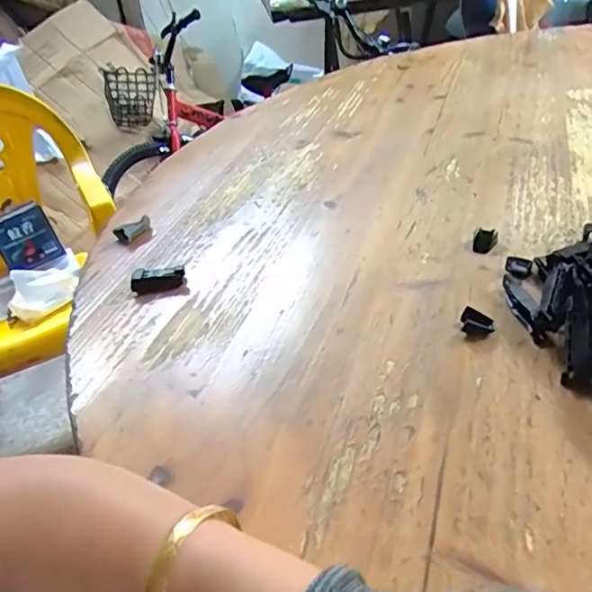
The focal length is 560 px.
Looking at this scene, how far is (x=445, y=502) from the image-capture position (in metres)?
0.294

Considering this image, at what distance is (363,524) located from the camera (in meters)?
0.291

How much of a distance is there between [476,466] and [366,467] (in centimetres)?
6.0

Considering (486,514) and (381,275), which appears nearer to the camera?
(486,514)

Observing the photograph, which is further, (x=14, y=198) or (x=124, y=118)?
(x=124, y=118)

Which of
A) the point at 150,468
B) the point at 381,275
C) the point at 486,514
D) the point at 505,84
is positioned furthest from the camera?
the point at 505,84

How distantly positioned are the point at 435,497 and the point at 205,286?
0.884ft

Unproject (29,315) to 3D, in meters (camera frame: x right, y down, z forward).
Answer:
(-0.596, 0.043, 1.255)

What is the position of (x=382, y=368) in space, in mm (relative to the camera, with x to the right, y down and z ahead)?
(59, 49, 380)

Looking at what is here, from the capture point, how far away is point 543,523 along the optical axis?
11.01 inches

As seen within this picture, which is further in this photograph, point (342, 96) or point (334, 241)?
point (342, 96)

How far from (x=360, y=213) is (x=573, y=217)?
194 mm

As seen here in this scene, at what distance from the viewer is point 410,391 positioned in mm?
361

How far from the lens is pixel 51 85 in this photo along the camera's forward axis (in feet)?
7.791

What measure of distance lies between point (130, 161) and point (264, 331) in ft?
6.303

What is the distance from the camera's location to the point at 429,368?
1.236ft

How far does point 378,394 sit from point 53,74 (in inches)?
100.31

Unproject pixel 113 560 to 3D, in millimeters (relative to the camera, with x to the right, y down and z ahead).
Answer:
(-74, 107, 227)

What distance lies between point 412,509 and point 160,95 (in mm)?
2258

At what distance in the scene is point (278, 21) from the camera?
208.8 centimetres

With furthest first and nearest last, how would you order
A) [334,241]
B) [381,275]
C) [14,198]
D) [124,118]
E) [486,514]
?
[124,118]
[14,198]
[334,241]
[381,275]
[486,514]

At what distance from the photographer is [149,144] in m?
2.201

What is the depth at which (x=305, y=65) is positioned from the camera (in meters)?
2.615
